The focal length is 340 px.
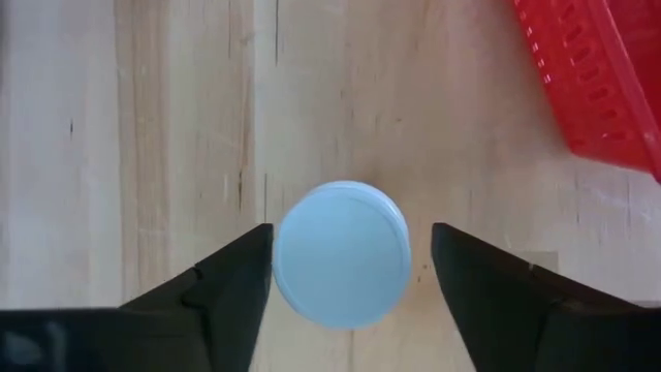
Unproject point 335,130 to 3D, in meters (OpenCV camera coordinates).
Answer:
(0.003, -0.025, 0.155)

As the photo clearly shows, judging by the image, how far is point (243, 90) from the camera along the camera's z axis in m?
0.16

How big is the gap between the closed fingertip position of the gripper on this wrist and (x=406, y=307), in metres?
0.06

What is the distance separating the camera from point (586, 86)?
0.11 metres

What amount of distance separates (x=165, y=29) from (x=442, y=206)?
0.16 meters

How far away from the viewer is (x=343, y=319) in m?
0.08

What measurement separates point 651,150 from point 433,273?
0.282 ft

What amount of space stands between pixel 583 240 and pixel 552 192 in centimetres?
2.3

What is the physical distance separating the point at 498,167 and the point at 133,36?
18.7 centimetres

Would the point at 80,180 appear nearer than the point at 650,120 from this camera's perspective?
No

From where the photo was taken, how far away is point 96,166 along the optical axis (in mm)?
170

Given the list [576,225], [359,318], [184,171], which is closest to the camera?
[359,318]

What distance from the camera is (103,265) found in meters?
0.17

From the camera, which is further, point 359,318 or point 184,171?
point 184,171

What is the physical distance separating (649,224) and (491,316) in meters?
0.11

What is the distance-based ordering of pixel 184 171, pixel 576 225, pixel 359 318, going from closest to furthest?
pixel 359 318
pixel 576 225
pixel 184 171

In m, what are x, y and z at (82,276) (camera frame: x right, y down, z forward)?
(-0.125, 0.047, 0.169)

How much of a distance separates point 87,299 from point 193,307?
0.15 metres

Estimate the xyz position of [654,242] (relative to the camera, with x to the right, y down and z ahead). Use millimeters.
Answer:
(134, 24, 137)

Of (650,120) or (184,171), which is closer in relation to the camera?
(650,120)

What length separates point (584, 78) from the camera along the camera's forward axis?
0.358 feet

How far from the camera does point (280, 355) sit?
6.13 inches

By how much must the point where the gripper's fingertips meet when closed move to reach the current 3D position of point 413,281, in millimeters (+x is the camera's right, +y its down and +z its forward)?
(27, 24, 40)

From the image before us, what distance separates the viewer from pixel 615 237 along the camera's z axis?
0.14 metres

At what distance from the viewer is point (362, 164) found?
0.15m

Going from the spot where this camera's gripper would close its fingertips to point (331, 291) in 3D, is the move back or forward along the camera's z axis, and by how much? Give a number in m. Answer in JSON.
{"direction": "back", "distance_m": 0.027}

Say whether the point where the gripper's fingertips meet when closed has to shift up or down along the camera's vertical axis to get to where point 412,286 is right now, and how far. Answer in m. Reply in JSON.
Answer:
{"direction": "down", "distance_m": 0.027}
